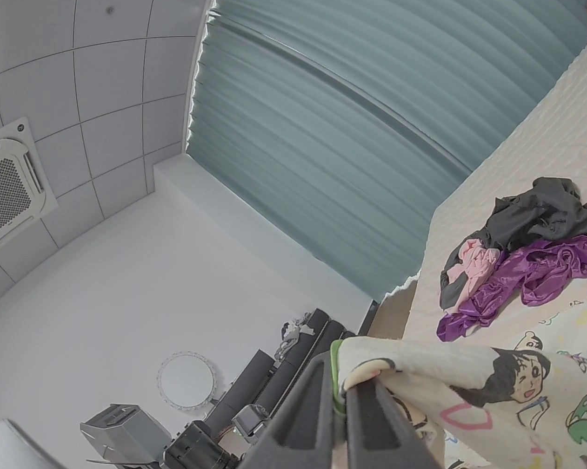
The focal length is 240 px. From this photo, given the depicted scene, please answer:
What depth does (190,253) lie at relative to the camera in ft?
8.350

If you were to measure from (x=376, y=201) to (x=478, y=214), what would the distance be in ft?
3.611

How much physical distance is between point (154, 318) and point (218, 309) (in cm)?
61.8

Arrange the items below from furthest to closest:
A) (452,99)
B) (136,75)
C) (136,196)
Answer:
(136,196)
(136,75)
(452,99)

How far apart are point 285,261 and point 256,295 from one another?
0.489 meters

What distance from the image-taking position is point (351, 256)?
7.512ft

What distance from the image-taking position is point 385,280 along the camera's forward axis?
2243 millimetres

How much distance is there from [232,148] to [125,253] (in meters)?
1.564

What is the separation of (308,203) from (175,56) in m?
1.883

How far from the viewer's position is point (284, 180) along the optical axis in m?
2.236

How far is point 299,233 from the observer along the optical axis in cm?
250.0

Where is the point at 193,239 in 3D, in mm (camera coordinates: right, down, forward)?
(-1126, 61, 2648)

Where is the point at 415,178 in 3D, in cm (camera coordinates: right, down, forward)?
(86.2, -40.7, 154.8)

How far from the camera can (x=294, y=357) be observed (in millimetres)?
1856

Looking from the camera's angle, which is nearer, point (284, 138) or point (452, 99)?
point (452, 99)

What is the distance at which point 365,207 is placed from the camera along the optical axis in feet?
6.307

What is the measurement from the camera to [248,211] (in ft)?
8.604

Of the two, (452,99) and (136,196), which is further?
(136,196)

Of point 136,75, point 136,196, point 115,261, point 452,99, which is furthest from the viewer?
point 136,196

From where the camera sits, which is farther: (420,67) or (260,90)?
(260,90)

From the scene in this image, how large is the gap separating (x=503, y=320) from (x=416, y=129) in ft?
4.446

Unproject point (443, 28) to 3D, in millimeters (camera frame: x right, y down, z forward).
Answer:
(814, -1208, 939)

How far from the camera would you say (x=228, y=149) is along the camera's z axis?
2.420 metres
